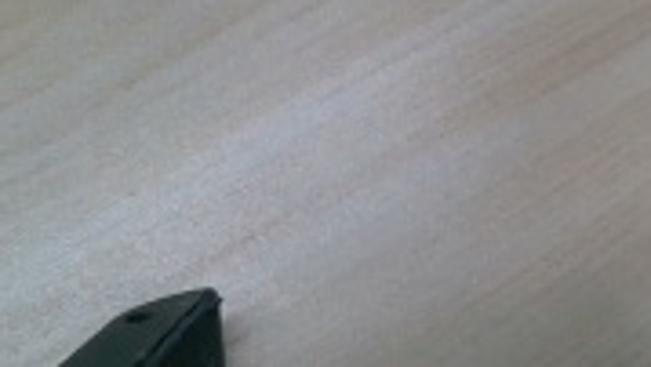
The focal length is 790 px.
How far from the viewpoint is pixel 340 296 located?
0.111 meters

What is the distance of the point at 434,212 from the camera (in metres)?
0.116

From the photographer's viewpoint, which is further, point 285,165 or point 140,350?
point 285,165

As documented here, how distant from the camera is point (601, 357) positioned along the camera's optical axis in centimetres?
11.1

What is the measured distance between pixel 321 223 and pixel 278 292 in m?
0.012

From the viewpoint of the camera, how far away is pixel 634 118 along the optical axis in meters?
0.124

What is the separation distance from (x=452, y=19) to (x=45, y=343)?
0.075 m

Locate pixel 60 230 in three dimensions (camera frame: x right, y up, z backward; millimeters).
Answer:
(-34, -7, -110)

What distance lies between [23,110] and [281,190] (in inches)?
1.40

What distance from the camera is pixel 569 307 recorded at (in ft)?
0.370

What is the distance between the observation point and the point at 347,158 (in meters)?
0.118

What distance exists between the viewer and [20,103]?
0.380 ft

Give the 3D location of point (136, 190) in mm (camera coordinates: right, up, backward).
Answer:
(-25, -1, -113)

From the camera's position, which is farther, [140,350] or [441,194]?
[441,194]

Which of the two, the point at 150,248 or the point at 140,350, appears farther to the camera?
the point at 150,248

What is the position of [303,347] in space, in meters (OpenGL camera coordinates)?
(-0.003, -0.022, -0.108)

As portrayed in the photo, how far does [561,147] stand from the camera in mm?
121

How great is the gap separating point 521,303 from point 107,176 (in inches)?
2.38

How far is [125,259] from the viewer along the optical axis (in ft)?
0.360

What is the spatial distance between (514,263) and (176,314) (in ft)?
0.171
